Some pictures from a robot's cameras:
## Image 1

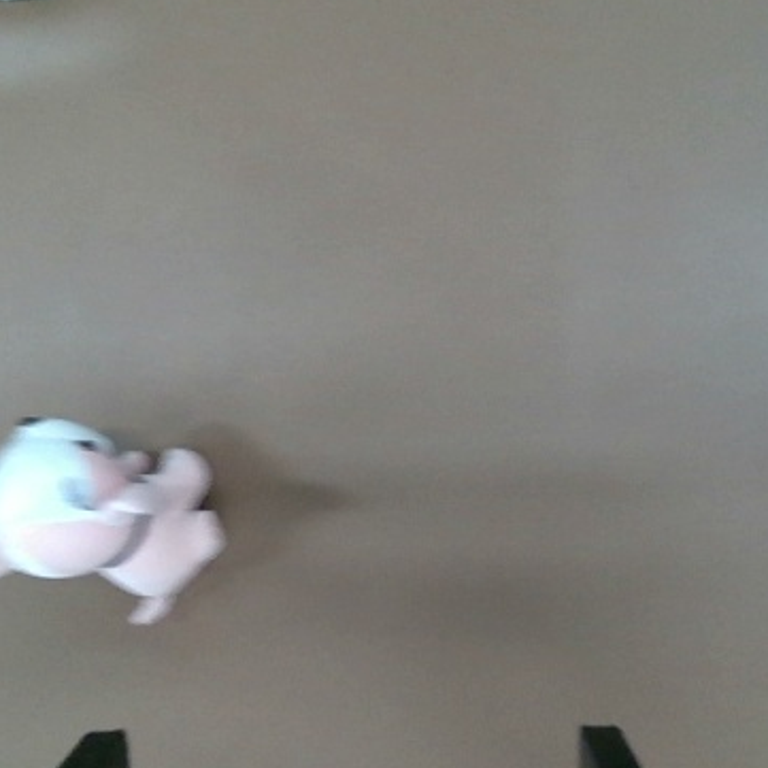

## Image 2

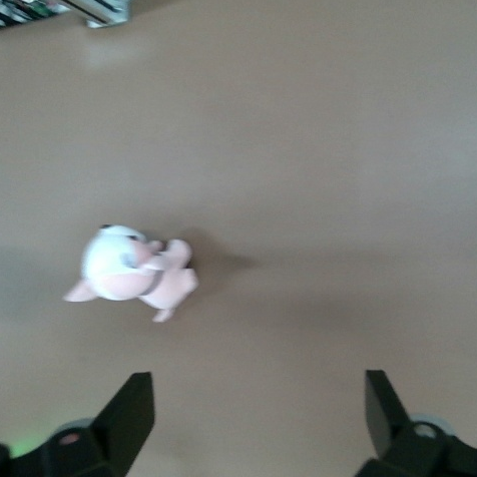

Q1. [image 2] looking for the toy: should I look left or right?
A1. Left.

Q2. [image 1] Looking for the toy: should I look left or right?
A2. Left.

